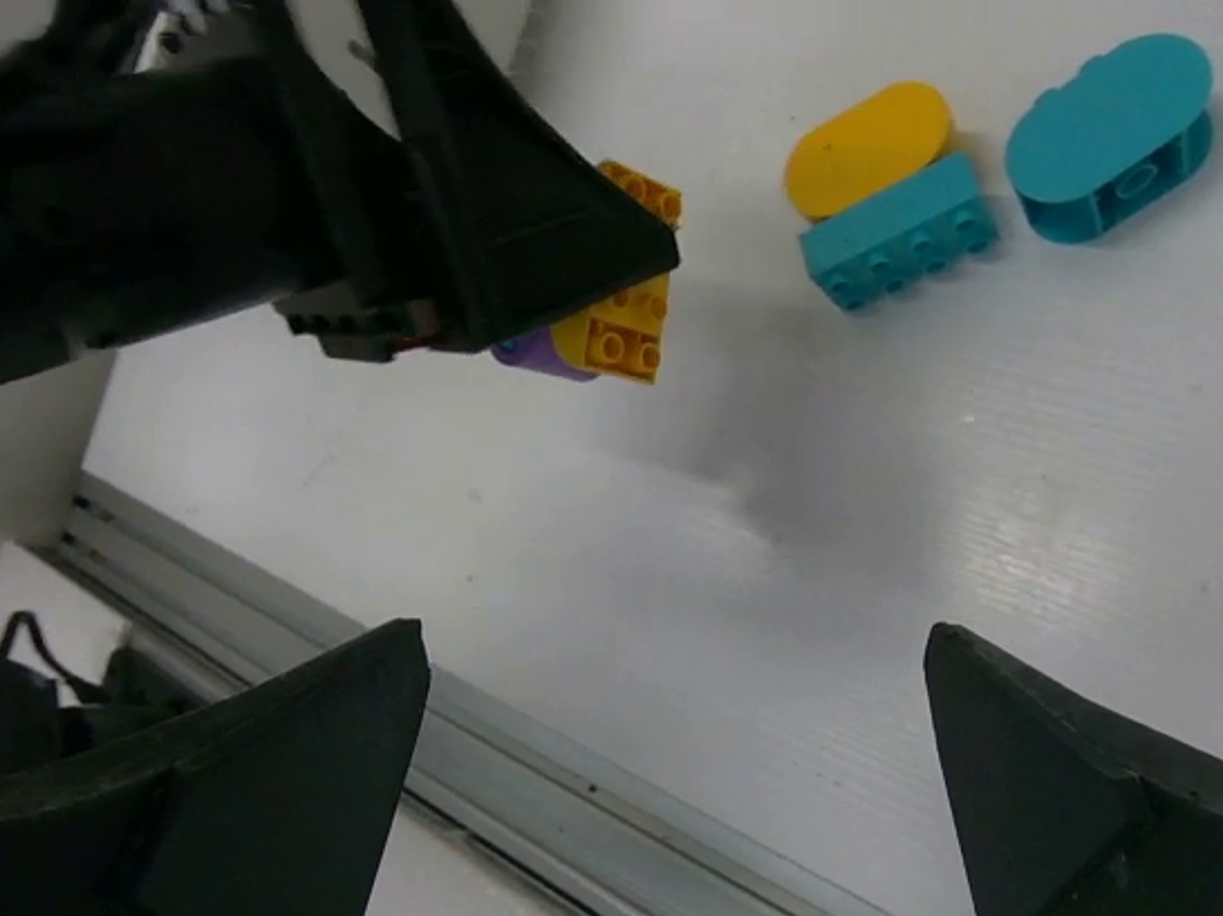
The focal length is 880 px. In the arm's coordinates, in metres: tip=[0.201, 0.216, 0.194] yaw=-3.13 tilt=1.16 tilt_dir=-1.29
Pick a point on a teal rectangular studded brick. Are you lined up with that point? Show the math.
Teal rectangular studded brick: at (899, 236)
Where the gripper would land if lowered vertically: (969, 684)
Offset right in the picture ≈ -0.005 m
Offset up in the picture ≈ 0.150 m
Picture right, in the arm's axes = (cos(yaw), sin(yaw)) = (cos(-3.13), sin(-3.13)) = (-1.000, -0.012)
Picture up, in the arm's axes = (-sin(yaw), cos(yaw)) = (0.012, -1.000)
Move = offset right · picture right + offset up · picture up = -0.005 · (-1.000, -0.012) + 0.150 · (0.012, -1.000) = (0.007, -0.150) m
Goal = tip + move = (0.201, 0.216) + (0.007, -0.150) = (0.208, 0.066) m
Length of the move = √(0.007² + (-0.150)²) = 0.150 m
Lined up (within 0.02 m)? 0.150 ≥ 0.02, so no
